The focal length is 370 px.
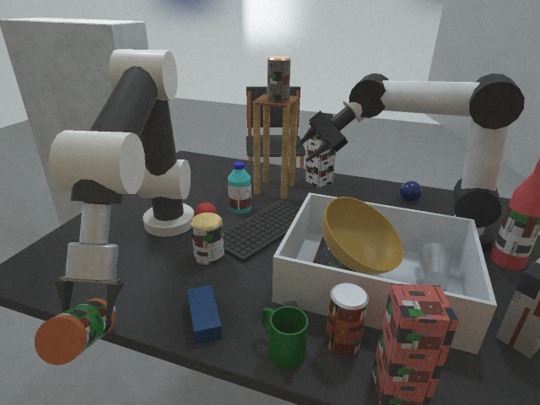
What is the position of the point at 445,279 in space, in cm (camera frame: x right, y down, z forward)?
(37.5, 16.5, 79.6)

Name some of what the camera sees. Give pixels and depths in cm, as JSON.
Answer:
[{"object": "ball", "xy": [411, 191], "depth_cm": 117.2}, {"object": "bottle", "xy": [72, 332], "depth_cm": 55.3}, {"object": "cup", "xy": [434, 264], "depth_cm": 81.4}, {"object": "can", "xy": [278, 78], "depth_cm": 105.6}]

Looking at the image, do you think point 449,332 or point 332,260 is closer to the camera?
point 449,332

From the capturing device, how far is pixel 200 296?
0.765 meters

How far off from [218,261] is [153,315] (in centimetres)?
20.7

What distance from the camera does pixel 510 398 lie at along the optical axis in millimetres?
613

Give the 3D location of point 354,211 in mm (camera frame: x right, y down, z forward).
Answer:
(201, 21, 884)

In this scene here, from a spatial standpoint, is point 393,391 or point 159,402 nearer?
point 393,391

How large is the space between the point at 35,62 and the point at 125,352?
4.502ft

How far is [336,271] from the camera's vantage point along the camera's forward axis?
2.327 feet

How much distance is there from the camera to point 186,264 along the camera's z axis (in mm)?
911

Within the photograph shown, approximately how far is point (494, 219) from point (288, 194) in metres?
0.593

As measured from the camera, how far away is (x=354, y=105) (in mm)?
1031

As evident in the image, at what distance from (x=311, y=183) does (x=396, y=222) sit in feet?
1.401

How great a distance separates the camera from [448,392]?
621mm

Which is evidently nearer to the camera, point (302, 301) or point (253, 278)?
point (302, 301)

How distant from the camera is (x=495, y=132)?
33.30 inches

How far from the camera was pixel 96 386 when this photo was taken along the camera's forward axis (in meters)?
1.574
